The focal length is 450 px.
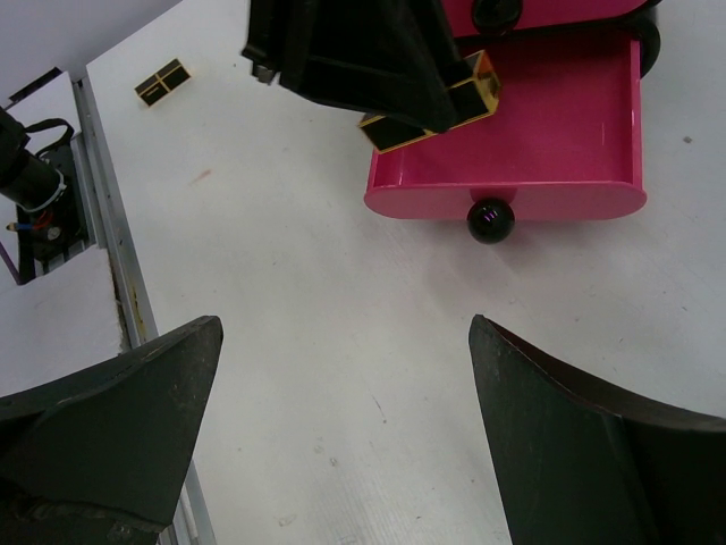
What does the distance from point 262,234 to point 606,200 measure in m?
0.308

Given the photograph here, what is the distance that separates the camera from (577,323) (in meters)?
0.319

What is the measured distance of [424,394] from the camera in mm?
329

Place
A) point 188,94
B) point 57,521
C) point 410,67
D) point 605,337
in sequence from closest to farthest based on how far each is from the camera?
1. point 57,521
2. point 410,67
3. point 605,337
4. point 188,94

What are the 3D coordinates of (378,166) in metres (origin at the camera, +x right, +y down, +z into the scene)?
(0.011, -0.082, 0.322)

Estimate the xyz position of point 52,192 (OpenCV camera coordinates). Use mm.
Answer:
(-393, -110, 556)

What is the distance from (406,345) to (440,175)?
13.3cm

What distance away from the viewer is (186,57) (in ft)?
2.120

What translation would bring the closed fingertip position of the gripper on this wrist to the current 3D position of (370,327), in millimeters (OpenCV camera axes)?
(12, 23, 217)

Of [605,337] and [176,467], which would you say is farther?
[605,337]

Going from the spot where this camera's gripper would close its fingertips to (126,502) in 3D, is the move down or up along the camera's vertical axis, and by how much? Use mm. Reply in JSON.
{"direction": "down", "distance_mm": 30}

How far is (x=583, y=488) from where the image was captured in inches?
2.99

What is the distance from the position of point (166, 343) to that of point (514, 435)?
0.299ft

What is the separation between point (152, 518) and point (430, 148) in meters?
0.303

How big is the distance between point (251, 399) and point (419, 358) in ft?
0.475

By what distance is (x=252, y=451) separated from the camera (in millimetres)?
350

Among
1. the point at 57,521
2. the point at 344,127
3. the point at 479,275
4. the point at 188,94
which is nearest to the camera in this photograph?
the point at 57,521

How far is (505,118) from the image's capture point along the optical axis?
32.9 cm

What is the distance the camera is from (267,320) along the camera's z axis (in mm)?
400

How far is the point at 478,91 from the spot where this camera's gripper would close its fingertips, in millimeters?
134

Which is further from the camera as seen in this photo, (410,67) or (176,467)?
(410,67)

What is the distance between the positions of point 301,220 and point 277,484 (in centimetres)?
23.8

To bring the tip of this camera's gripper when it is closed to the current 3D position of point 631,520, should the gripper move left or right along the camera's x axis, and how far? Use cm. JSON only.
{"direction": "right", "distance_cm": 4.6}

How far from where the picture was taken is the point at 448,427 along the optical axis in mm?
314

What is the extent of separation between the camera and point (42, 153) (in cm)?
63.2

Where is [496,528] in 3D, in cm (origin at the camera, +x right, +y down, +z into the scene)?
(8.4, 15.8, 27.8)

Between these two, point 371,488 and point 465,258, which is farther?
point 465,258
